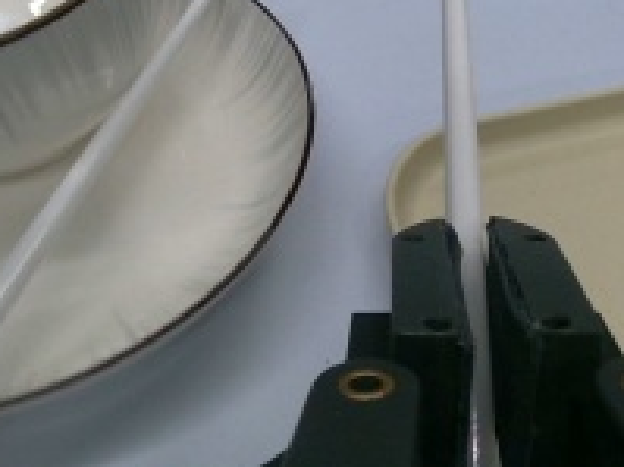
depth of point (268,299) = 8 inches.
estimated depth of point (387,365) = 3 inches.
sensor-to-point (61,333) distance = 7 inches.
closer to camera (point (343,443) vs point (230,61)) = Point (343,443).
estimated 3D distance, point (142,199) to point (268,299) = 2 inches.
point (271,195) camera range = 8 inches.
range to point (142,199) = 9 inches.
